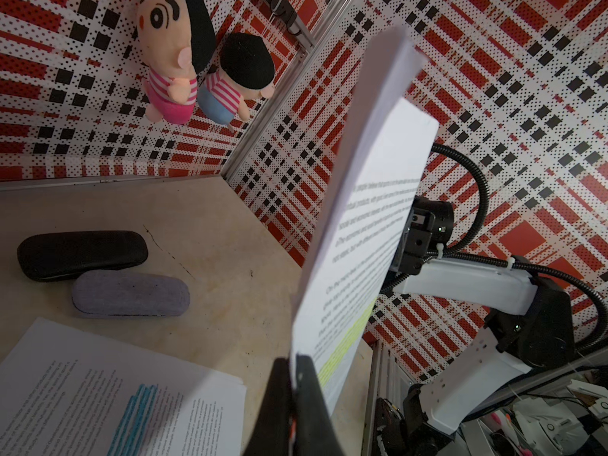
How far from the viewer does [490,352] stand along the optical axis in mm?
412

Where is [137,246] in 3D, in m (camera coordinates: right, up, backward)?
(-0.288, -0.030, -0.425)

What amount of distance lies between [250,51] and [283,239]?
550mm

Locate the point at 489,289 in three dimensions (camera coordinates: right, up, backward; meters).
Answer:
(0.260, -0.082, -0.378)

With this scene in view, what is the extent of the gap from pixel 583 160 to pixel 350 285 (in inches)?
31.30

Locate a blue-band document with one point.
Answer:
(99, 394)

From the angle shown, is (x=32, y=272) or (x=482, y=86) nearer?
(x=32, y=272)

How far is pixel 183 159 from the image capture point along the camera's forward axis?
2.289ft

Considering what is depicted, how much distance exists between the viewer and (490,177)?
2.192ft

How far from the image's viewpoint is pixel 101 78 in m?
0.399

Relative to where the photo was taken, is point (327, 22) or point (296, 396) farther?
point (327, 22)

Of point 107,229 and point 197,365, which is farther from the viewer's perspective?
point 107,229

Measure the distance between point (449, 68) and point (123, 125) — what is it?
75.8 cm

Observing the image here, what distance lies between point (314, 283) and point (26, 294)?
0.428 metres

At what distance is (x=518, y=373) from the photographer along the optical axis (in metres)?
0.400

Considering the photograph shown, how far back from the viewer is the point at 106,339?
1.106 feet

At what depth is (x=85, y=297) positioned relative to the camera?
0.322m

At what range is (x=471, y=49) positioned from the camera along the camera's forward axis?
0.627m
